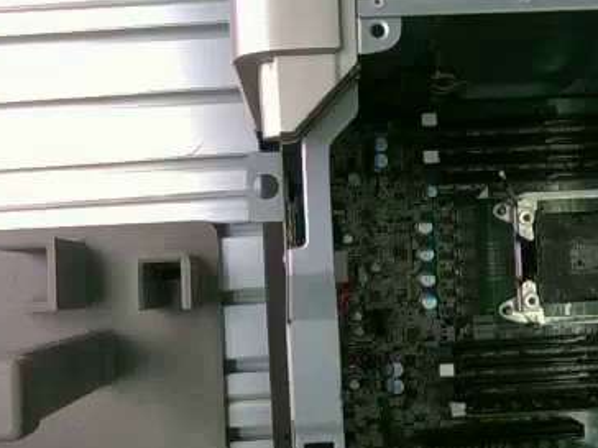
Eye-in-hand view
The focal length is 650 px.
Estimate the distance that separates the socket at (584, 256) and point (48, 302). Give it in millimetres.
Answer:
About 290 mm, straight-line.
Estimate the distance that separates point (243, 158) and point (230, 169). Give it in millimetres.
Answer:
About 10 mm, straight-line.
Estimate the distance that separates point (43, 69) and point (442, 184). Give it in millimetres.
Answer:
About 242 mm, straight-line.
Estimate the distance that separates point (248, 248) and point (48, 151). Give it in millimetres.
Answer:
About 131 mm, straight-line.
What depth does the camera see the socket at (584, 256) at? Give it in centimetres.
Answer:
Around 35.9 cm.
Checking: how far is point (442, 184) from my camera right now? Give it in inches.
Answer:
About 14.4 in from the camera.
